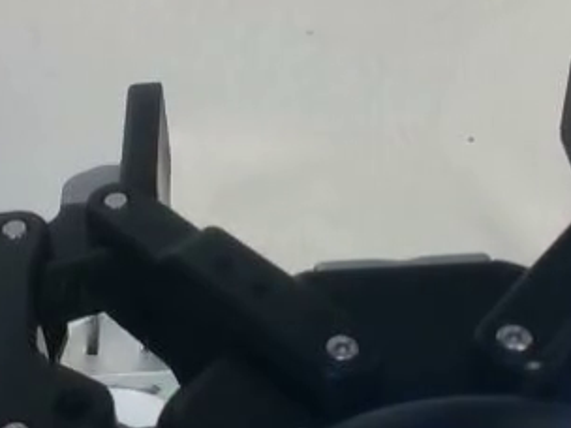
At what distance from the camera does the point at <83, 72> appear? Report lengths in millimetres. No need to be exact. Leave out the unit.
627
Estimate the camera's range to the point at <436, 89>. Report lengths in millimetres. No need to be exact. Leave out the unit.
695
Measure the point at <440, 17> to the point at <436, 89>, straight line. Report lengths in millimetres. No need to be exact. Leave out the unit.
51
Does the camera see the point at <442, 175> from a shorter distance than the point at <61, 106>? (yes/no)
no
Give me the depth of the point at <440, 17>. Report lengths in millimetres. No need to be exact. Leave out the unit.
659
From this vantage point, how far off is the point at <485, 151>? Report lengths in millimetres. No need to be exact. Leave out the unit.
740
The point at <536, 231> — depth? Report lengths in millimetres. No need to be exact. Leave out the unit.
804
